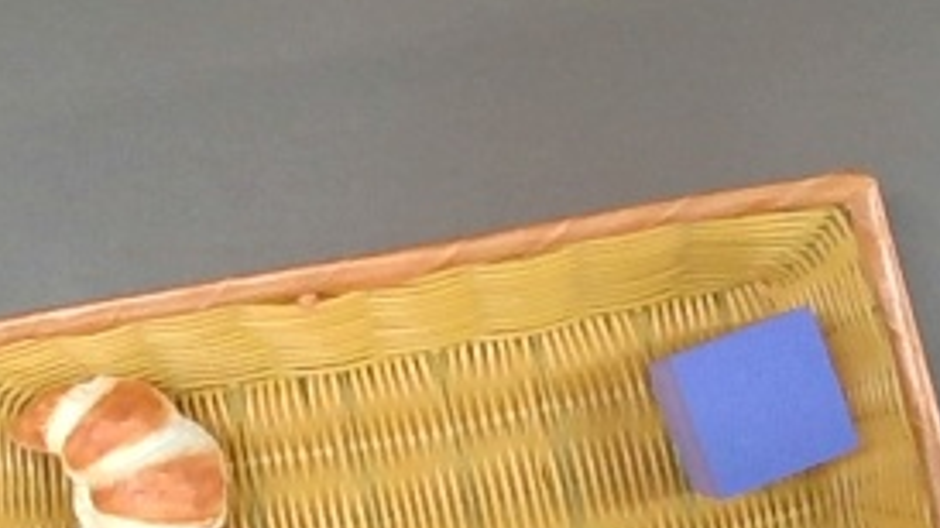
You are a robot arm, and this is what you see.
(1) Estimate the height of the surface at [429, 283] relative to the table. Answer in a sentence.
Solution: Its height is 50 millimeters.
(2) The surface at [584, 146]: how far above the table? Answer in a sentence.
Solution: Its height is 0 millimeters.
